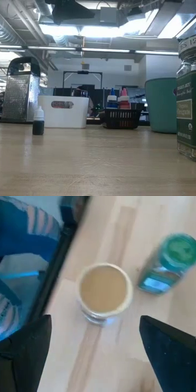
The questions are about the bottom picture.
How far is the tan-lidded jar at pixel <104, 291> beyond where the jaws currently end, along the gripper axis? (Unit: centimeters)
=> 7.9
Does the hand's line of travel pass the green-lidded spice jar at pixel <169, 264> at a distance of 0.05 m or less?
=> no
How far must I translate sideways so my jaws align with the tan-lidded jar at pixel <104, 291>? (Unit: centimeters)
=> right: 1.4
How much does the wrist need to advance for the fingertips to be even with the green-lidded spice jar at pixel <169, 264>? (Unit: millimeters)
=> 100
